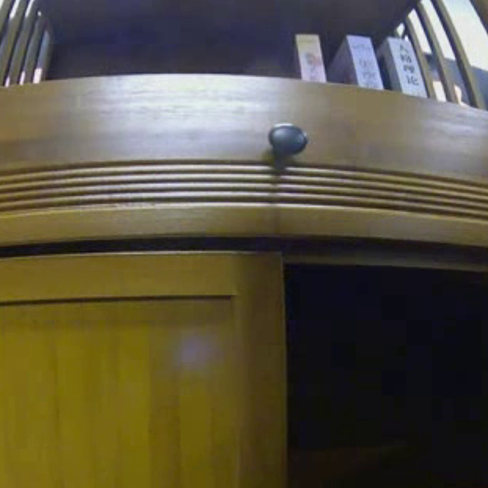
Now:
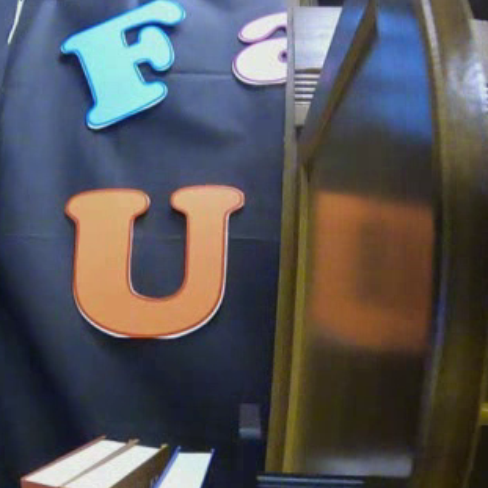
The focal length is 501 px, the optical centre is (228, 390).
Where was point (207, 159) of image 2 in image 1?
out of view
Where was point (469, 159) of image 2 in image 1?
moved
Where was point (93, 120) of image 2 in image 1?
out of view
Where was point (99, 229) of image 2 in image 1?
out of view
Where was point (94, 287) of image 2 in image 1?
out of view
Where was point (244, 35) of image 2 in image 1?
out of view
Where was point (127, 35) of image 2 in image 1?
out of view
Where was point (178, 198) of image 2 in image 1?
out of view
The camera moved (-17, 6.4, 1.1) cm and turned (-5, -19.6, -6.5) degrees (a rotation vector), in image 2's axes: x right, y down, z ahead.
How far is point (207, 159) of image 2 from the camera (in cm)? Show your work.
In image 1: out of view, so can't triangulate
Estimated depth ≈ 78.0 cm
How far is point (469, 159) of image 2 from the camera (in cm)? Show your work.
In image 1: it moved, so can't triangulate
Estimated depth ≈ 11.7 cm
